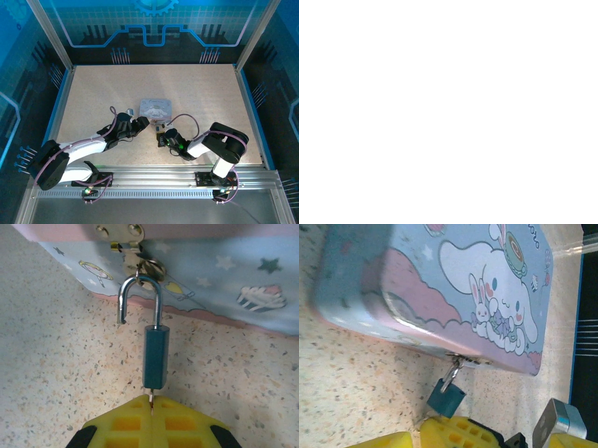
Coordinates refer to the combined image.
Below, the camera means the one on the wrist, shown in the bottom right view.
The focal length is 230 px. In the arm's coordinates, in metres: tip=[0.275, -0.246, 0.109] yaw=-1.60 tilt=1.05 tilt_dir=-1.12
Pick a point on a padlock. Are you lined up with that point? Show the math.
Padlock: pixel (446, 399)
Where the gripper would land if it went straight down: (356, 408)
Offset right in the image: about 0.055 m
Offset up in the image: about 0.000 m
Image right, in the arm's axes = (cos(yaw), sin(yaw)) = (cos(-1.60), sin(-1.60)) = (-0.029, -1.000)
Image up, in the arm's axes = (-sin(yaw), cos(yaw)) = (1.000, -0.029)
Move = offset right * image right + offset up * image up = 0.055 * (-0.029, -1.000) + 0.000 * (1.000, -0.029) = (-0.002, -0.055) m
Target = tip + move = (0.275, -0.246) + (-0.002, -0.055) = (0.273, -0.301) m
Length of the move = sqrt((-0.002)^2 + (-0.055)^2) = 0.055 m
Lined up (within 0.02 m)? 0.055 >= 0.02, so no
